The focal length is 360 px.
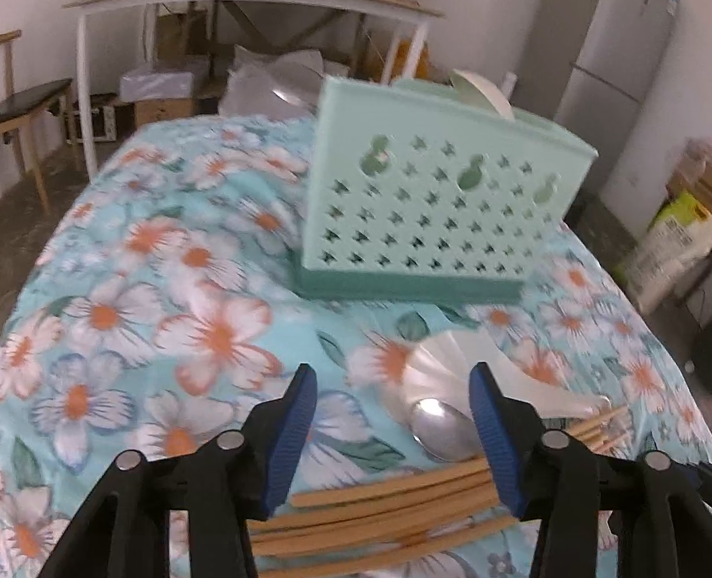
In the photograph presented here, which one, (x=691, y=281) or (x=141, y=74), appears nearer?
(x=141, y=74)

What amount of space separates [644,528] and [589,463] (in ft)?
0.071

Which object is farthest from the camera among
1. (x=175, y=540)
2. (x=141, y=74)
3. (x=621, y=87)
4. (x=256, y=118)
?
(x=621, y=87)

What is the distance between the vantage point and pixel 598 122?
156.2cm

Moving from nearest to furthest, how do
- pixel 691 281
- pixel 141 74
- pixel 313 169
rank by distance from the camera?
pixel 313 169
pixel 141 74
pixel 691 281

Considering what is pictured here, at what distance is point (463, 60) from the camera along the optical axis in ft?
6.055

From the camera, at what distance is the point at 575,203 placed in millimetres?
1395

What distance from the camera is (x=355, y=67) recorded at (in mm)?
1478

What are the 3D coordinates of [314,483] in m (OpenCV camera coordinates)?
(-0.021, 0.090, 0.151)

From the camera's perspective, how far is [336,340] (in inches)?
7.85

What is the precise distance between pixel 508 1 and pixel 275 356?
2.453 m

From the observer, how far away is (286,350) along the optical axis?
0.196 m

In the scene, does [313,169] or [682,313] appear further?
[682,313]

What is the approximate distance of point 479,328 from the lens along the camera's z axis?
245 millimetres

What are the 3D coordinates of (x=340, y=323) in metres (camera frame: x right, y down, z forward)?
(-0.009, 0.019, 0.206)

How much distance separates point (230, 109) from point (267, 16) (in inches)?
33.14

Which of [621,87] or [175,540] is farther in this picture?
[621,87]

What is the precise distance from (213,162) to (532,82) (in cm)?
213.2

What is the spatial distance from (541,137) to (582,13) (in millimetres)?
1995

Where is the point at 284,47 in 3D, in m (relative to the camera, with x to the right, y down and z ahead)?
(-0.407, -1.250, 1.559)

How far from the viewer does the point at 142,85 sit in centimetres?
95.6

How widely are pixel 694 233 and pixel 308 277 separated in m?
1.535

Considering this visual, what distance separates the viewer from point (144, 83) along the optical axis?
0.955 meters
